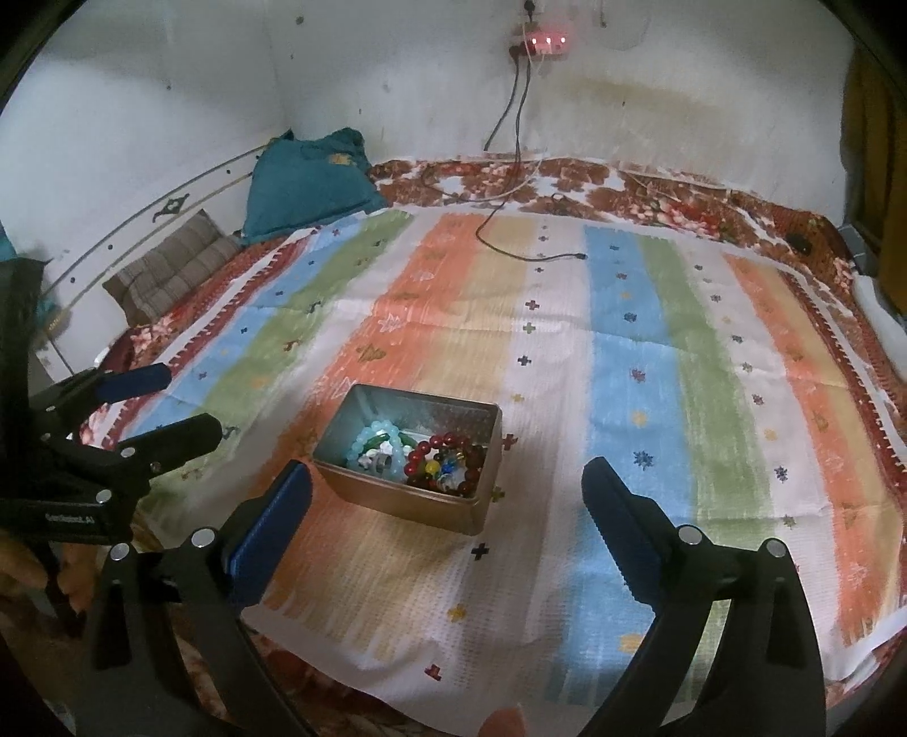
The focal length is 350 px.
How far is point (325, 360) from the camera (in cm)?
43.3
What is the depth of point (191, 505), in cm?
27.5
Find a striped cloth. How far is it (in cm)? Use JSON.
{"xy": [675, 356], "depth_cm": 38.1}
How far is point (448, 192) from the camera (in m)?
0.854
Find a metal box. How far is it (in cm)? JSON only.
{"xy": [417, 413], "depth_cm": 32.4}
